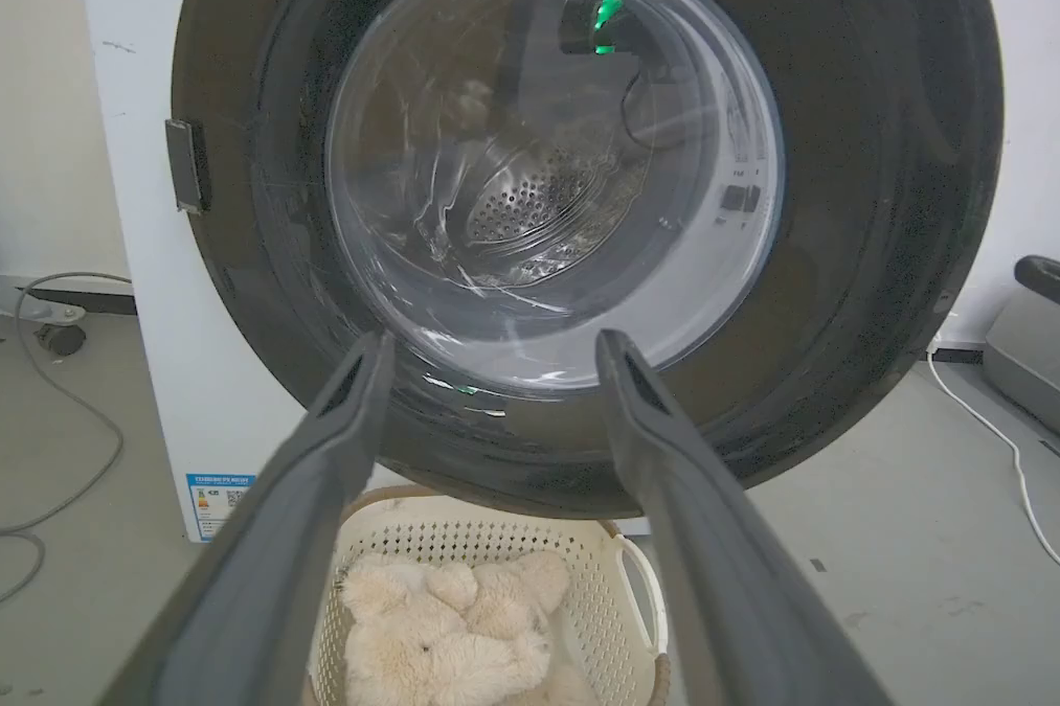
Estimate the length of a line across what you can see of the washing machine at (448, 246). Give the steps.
Physical size ≈ 55.3 cm
Opposite edges: (126, 246), (976, 246)
Size in the image = 976 - 126 = 850 px
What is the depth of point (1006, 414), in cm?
114.4
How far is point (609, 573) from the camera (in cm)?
51.3
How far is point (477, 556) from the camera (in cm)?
56.4
